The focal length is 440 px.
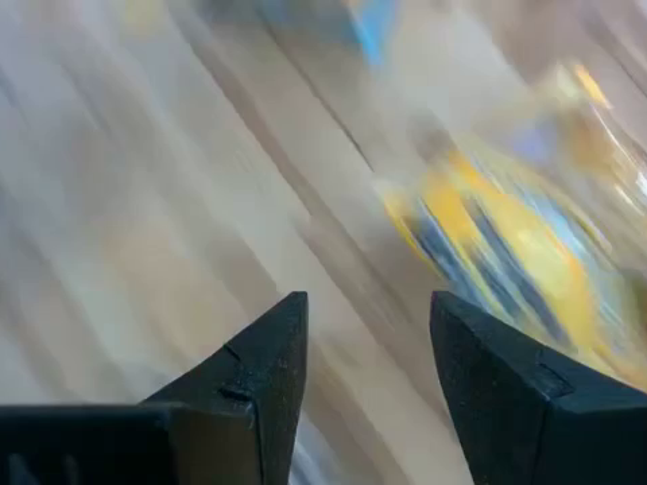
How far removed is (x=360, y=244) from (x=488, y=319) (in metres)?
0.16

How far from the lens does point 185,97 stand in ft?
0.91

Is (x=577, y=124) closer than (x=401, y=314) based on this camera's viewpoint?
Yes

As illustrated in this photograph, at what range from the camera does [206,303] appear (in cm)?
28.1

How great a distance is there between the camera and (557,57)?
0.687 ft

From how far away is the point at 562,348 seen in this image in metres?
0.16

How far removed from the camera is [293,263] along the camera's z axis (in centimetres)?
26.0

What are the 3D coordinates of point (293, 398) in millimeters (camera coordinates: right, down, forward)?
(-6, 29, 83)

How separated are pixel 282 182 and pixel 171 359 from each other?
5.50 inches

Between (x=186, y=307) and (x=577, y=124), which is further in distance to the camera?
(x=186, y=307)

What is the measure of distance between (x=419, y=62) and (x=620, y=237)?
0.13 metres

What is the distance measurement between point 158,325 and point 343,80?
0.643ft

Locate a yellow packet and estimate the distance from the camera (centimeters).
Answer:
[530, 270], 17.4 centimeters

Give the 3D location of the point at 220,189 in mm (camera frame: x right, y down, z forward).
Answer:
(-63, -33, 273)

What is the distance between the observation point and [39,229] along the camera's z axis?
32.2 cm

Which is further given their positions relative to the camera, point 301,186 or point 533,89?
point 301,186

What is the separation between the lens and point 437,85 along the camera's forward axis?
0.749 feet

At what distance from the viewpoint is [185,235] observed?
28.3 cm
